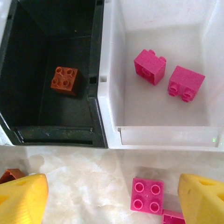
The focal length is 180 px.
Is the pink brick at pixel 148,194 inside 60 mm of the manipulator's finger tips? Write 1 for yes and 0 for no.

0

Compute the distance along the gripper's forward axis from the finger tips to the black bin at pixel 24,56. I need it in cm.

17.1 cm

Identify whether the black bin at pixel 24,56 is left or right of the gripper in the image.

left

